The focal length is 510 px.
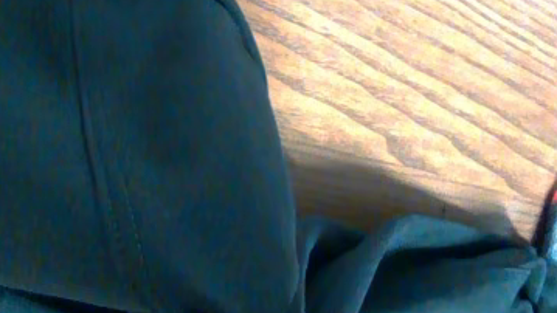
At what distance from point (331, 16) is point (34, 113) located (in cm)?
13.0

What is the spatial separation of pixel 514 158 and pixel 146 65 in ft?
0.723

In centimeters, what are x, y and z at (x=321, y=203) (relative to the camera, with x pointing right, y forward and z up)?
(2.0, 23.3, -2.2)

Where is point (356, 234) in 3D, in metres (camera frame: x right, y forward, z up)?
(0.036, 0.239, -0.037)

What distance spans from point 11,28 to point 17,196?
5.5 cm

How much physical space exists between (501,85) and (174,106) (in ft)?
0.637

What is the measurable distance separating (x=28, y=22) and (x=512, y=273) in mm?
261

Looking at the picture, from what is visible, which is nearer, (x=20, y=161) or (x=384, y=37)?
(x=20, y=161)

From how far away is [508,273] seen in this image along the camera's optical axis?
274mm

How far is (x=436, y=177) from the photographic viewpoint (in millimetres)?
267

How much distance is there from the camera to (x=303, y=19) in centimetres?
21.8

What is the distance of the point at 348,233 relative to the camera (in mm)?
237

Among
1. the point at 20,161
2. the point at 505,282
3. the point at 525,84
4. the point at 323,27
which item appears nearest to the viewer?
the point at 20,161

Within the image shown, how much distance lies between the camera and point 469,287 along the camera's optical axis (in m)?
0.261

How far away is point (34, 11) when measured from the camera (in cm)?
16.5

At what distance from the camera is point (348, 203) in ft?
0.788

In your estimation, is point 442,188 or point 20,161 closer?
point 20,161

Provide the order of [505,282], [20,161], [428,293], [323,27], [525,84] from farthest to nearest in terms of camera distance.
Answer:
[525,84] → [505,282] → [428,293] → [323,27] → [20,161]

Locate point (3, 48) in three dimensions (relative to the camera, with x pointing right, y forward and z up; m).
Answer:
(-0.089, 0.161, 0.035)

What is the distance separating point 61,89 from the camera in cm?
16.8

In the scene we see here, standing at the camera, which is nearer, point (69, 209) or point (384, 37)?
point (69, 209)

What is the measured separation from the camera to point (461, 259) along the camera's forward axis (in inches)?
10.70

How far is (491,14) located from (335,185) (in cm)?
13.1
